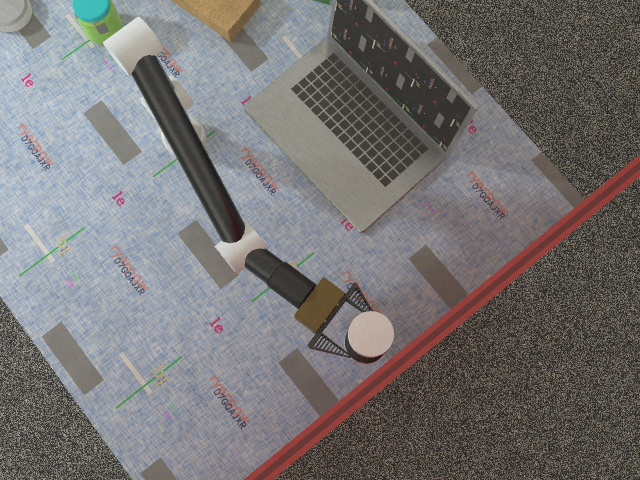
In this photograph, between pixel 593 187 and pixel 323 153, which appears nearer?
pixel 323 153

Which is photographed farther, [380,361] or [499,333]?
[499,333]

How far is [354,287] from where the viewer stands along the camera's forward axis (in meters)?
1.283

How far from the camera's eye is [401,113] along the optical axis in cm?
150.5

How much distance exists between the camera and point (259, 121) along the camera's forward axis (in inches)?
59.13

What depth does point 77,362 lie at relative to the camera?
1.416 meters

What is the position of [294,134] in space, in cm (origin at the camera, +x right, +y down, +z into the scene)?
(-4.8, -19.9, 149.6)

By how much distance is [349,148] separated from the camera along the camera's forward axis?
1489 millimetres

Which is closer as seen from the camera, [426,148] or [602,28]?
[426,148]

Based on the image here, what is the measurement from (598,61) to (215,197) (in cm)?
162.2

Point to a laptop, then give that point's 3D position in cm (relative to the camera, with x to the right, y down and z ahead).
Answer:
(364,113), at (8.4, -24.0, 150.5)

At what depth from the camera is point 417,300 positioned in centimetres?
144.0

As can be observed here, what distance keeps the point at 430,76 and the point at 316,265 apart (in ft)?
1.289

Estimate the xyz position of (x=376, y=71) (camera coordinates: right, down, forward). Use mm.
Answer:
(105, -314, 1480)

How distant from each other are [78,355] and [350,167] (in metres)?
0.599

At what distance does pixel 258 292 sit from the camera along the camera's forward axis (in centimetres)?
144.3

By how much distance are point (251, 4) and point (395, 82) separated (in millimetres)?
323

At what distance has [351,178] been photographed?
1.478 metres
